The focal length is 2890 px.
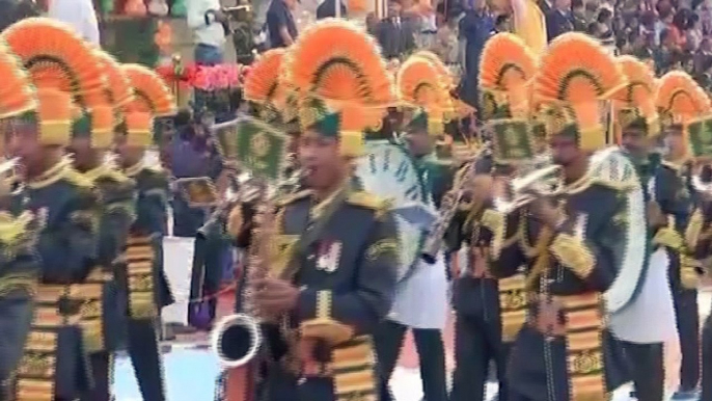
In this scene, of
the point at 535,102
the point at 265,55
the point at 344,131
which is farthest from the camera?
the point at 265,55

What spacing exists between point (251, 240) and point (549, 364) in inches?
51.5

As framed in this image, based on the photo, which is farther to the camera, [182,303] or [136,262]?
[182,303]

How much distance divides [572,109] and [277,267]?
2.39 metres

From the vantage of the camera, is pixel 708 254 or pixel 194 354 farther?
pixel 194 354

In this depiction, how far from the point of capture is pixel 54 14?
21.3m

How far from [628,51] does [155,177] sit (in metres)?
21.3

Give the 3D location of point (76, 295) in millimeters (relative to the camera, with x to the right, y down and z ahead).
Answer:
(-1112, 378, 11469)

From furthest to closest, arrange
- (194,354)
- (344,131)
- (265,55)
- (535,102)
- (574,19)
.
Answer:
1. (574,19)
2. (194,354)
3. (265,55)
4. (535,102)
5. (344,131)

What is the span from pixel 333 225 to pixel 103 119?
10.2 feet

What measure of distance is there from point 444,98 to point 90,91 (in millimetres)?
5458

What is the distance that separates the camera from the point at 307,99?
10.3 m

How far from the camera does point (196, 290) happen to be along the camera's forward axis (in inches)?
744

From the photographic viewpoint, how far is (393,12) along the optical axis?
103ft

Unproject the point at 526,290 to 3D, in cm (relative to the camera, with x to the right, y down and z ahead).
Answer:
(73, 38, 1235)

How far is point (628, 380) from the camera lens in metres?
13.2

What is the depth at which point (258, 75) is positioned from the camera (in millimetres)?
15141

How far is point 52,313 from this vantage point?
11203mm

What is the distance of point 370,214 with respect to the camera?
9852 mm

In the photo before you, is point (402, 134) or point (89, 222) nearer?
point (89, 222)

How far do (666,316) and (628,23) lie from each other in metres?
25.1

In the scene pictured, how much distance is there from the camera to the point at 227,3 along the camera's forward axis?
1206 inches

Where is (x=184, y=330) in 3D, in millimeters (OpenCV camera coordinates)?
(-1268, 961, 21297)
